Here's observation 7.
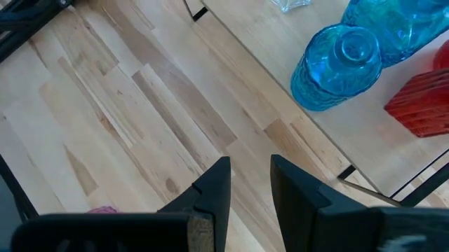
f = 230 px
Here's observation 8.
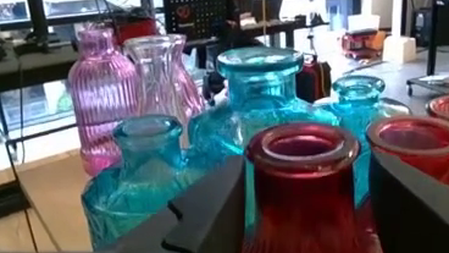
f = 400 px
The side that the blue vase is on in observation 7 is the right.
